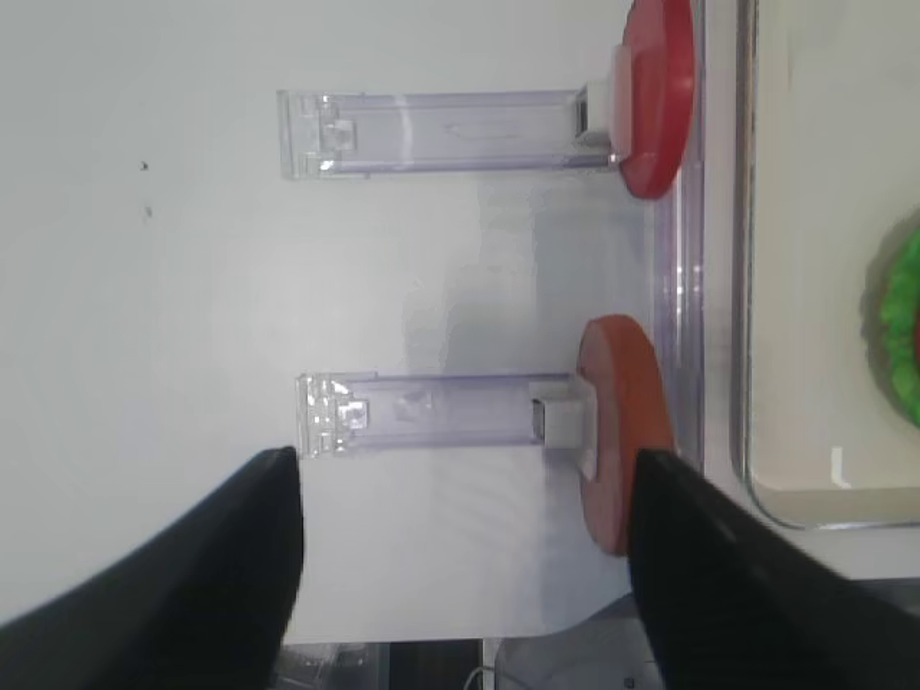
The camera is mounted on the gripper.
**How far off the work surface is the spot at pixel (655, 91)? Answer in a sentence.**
Relative to the work surface, the height of the spot at pixel (655, 91) is 6.8 centimetres.

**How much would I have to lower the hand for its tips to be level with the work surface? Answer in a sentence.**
To bring its tips level with the work surface, the hand must descend 20.4 centimetres.

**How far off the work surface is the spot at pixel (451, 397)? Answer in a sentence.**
Relative to the work surface, the height of the spot at pixel (451, 397) is 0.0 centimetres.

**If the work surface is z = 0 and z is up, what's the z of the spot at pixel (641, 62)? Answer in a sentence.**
The spot at pixel (641, 62) is 5.5 centimetres above the work surface.

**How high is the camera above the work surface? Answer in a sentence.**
The lens's height over the work surface is 32.2 centimetres.

